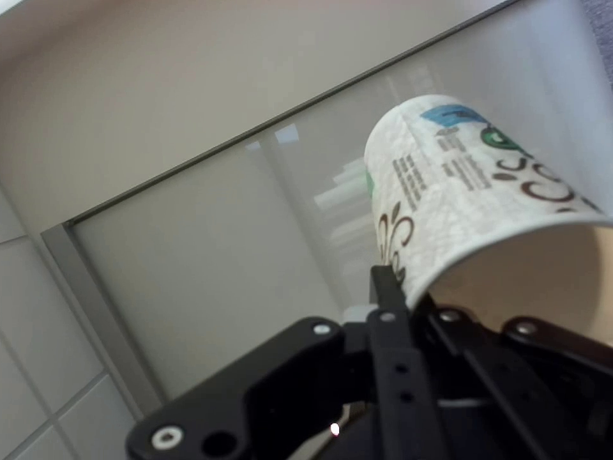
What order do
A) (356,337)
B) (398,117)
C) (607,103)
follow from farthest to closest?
(607,103), (398,117), (356,337)

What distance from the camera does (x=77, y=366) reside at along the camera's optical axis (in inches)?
57.62

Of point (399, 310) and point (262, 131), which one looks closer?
point (399, 310)

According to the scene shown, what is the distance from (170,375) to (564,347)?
1656 mm

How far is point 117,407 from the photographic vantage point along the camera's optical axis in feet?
5.090

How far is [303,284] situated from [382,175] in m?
1.320

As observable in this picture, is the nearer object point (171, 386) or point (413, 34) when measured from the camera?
point (413, 34)

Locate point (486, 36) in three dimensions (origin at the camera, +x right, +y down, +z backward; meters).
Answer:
(0.501, -0.538, -1.303)

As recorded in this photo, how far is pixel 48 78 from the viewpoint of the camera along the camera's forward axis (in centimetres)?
143.1

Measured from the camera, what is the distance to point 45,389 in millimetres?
1322

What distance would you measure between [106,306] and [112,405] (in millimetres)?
324

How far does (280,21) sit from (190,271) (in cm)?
81.3

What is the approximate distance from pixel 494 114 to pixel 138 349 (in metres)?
1.352

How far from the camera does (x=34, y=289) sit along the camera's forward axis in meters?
1.425

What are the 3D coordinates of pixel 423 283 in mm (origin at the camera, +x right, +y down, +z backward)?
(33, 15, -133)

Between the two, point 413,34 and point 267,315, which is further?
point 267,315

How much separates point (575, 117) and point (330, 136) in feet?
2.265

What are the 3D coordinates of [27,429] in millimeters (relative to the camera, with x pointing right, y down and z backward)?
(-723, 516, -1219)

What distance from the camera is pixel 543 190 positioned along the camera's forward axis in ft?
0.447

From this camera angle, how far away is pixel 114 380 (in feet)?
5.170

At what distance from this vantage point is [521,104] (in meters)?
1.320

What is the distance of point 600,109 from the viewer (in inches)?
51.32

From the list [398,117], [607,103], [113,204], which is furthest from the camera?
[113,204]
